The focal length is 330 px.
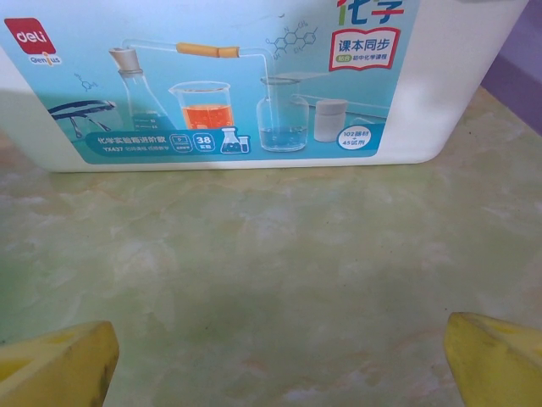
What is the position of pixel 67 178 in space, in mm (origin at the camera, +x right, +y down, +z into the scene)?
(-142, -18, 225)

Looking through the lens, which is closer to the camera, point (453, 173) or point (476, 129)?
point (453, 173)

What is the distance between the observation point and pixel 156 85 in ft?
0.529

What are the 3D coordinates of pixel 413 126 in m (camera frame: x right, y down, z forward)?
(0.079, -0.044, 0.185)

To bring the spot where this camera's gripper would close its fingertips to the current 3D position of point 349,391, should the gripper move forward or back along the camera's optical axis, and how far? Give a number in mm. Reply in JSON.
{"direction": "forward", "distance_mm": 43}

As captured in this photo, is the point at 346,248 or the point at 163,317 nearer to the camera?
the point at 163,317

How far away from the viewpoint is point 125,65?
0.501ft

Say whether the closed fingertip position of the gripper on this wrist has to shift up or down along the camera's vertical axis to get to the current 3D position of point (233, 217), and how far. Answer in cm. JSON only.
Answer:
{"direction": "up", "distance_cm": 2.8}

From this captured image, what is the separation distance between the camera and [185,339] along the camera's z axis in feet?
0.499

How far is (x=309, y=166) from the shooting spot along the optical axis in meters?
0.216

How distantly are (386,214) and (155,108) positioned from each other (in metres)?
0.142

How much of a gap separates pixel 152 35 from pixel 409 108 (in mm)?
131

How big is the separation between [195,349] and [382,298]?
9.2 cm

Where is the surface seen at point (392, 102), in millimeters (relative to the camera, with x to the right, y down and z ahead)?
(62, -53, 170)

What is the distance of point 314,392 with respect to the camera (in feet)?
0.446

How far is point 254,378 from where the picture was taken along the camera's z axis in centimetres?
14.0

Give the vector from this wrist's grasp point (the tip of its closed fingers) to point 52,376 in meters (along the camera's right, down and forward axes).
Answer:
(-0.049, 0.000, -0.024)

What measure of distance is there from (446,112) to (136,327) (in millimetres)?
194

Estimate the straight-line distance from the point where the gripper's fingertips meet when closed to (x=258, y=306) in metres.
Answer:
0.070

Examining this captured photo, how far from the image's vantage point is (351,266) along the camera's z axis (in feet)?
0.565

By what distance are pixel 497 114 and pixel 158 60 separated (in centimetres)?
24.5

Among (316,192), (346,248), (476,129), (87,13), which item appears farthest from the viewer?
(476,129)

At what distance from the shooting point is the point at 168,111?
6.85 inches

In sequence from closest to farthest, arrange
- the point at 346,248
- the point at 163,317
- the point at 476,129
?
the point at 163,317 → the point at 346,248 → the point at 476,129

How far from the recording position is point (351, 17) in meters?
0.135

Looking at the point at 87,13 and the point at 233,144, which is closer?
the point at 87,13

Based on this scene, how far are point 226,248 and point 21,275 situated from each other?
11.2 cm
